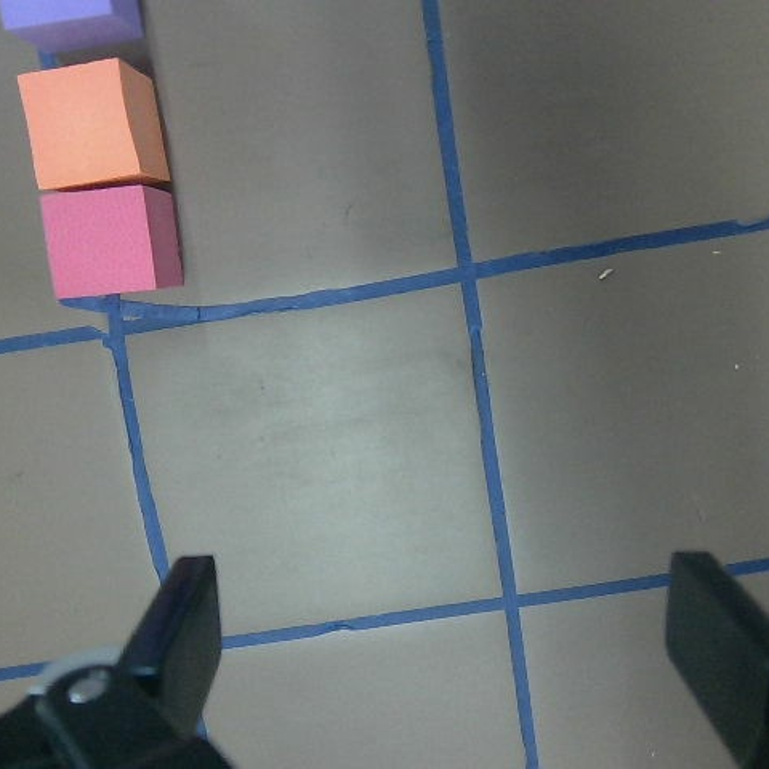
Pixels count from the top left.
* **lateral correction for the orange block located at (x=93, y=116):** left
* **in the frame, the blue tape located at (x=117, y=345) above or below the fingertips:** above
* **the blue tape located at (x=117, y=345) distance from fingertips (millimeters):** 400
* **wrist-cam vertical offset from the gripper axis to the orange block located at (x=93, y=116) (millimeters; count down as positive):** -131
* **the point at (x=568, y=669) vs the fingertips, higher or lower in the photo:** lower
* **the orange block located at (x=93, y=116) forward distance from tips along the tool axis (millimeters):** 287
